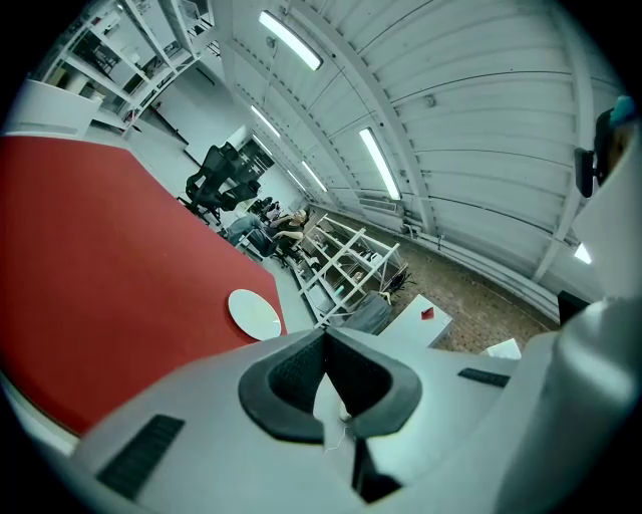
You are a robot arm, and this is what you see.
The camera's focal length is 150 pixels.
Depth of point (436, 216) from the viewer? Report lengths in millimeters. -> 1934 mm
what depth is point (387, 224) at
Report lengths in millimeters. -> 2883 mm
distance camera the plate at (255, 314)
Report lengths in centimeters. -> 28.9 cm
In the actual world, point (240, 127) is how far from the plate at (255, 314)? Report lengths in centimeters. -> 479.6 cm
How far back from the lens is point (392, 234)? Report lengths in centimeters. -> 292.4 cm
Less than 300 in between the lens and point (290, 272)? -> Yes
